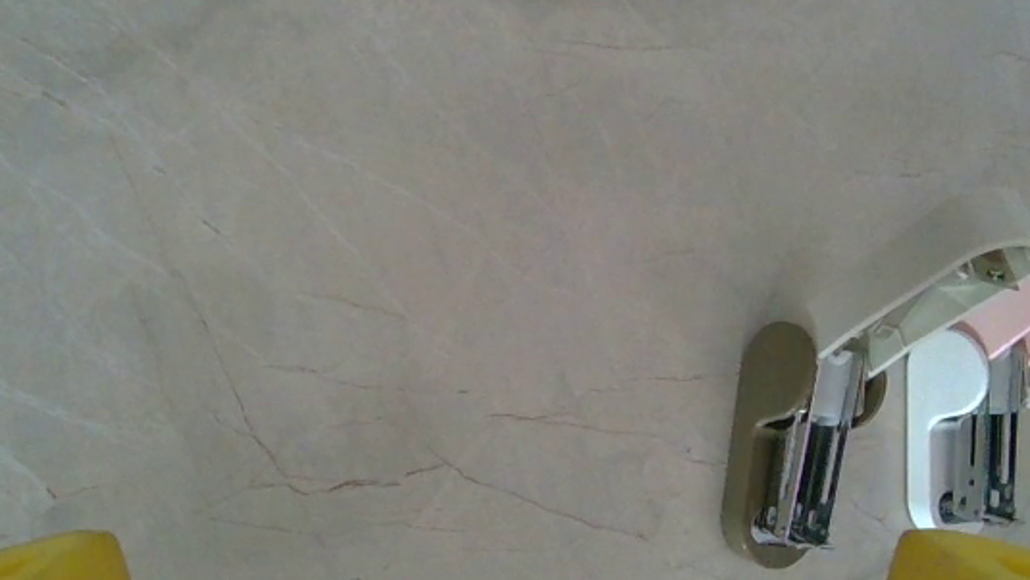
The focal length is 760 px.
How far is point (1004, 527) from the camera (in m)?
0.246
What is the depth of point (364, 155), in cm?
17.6
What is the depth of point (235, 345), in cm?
16.4
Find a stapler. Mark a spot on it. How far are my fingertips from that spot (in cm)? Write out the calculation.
Where the fingertips would meet: pixel (507, 572), depth ≈ 9.3 cm
Stapler: pixel (813, 380), depth ≈ 19.1 cm
Ahead = object depth - fingertip depth = 19.1 - 9.3 = 9.8 cm
Right of the fingertips ≈ 7.8 cm
Down from the fingertips ≈ -1.1 cm
Distance = √(ahead² + right² + down²) = √(9.8² + 7.8² + (-1.1)²) = 12.6 cm
